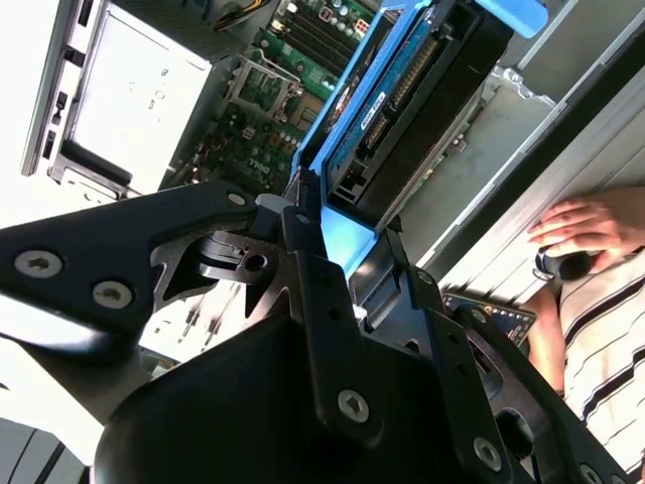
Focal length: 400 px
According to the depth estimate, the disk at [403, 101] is 13.5 centimetres from the camera.
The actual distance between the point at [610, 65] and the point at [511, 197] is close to 11.0 centimetres.
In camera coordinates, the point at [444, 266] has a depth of 36.0 centimetres.
